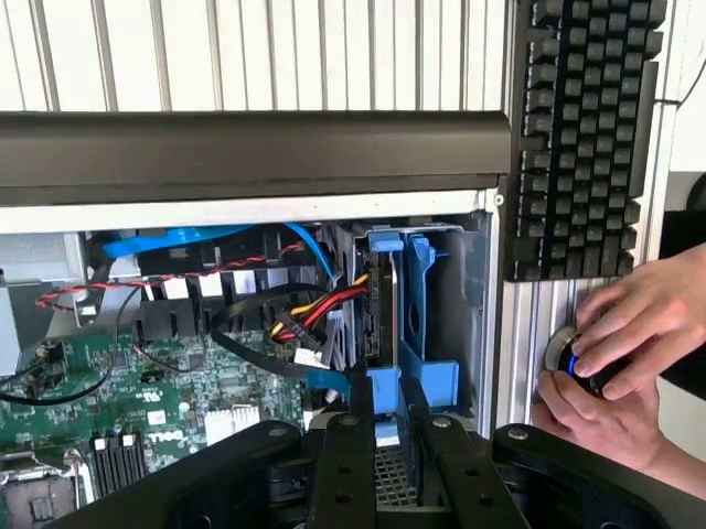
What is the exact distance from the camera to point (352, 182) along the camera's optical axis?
19.7 cm

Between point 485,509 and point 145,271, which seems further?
point 145,271

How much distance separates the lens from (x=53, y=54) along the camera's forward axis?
1.026 ft

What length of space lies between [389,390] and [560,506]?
0.148 m

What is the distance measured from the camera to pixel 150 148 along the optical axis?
17.8 centimetres

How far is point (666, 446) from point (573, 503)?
419 mm

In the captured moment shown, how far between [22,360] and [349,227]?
0.210 metres

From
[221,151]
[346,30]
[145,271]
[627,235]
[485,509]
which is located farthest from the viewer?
[627,235]

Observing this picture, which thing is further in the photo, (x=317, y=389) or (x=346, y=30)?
(x=346, y=30)

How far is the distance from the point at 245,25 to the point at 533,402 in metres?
0.444

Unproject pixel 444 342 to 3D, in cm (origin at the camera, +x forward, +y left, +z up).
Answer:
(29.1, -6.1, -4.9)

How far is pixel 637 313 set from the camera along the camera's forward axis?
0.380 meters

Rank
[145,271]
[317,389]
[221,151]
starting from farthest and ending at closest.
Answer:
[317,389] → [145,271] → [221,151]

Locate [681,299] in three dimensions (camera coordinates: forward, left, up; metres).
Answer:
(0.354, -0.271, -0.025)

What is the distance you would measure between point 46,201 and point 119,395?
22.6 centimetres

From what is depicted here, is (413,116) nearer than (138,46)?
Yes

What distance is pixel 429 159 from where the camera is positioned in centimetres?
20.0

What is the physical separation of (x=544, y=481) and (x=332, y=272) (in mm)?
190

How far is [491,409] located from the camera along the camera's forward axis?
23.9 cm

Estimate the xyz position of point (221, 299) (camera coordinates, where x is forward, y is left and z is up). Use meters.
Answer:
(0.272, 0.082, -0.019)

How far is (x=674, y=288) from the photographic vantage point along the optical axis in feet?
1.188

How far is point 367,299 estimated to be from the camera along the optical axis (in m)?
0.222

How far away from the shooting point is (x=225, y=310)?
26.1 centimetres
